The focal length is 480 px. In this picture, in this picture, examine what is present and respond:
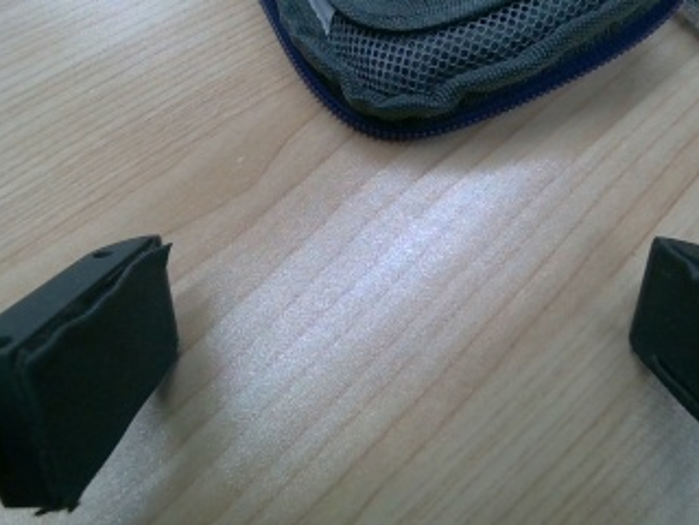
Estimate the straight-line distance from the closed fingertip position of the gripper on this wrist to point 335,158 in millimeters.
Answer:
33

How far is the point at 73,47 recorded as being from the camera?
0.429 feet

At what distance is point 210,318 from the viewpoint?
0.330ft

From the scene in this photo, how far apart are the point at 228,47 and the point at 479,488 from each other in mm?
123

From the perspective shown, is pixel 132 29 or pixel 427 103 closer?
pixel 427 103

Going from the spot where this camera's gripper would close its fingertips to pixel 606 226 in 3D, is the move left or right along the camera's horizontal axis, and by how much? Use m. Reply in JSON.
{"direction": "right", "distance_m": 0.043}

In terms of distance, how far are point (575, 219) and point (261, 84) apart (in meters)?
0.085

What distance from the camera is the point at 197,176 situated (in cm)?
11.4

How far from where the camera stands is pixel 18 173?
0.380 ft

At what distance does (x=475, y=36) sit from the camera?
104mm

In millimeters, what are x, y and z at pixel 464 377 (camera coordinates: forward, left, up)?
(94, -23, -23)

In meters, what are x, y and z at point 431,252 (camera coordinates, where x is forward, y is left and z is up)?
(0.104, -0.018, 0.002)

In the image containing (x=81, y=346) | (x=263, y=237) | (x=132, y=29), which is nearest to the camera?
(x=81, y=346)

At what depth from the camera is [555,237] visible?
4.12 inches

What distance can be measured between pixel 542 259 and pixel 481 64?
45 millimetres

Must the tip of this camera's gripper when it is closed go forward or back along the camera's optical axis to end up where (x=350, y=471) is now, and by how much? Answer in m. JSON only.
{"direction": "back", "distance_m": 0.023}

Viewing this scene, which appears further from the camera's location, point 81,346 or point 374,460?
point 374,460

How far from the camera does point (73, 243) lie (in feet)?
0.356

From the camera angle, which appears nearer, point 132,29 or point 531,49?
point 531,49

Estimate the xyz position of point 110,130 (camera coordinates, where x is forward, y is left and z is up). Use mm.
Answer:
(120, 59, 33)

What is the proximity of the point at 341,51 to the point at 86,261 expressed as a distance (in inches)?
2.91

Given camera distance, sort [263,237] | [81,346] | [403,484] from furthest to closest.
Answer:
[263,237] → [403,484] → [81,346]

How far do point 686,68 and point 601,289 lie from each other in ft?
0.236

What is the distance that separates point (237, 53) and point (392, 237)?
0.223 ft

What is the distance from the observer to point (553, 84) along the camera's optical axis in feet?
0.345

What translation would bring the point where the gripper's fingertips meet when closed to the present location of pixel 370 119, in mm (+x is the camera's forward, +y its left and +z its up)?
(3, 11, 36)

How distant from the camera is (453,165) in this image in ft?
0.370
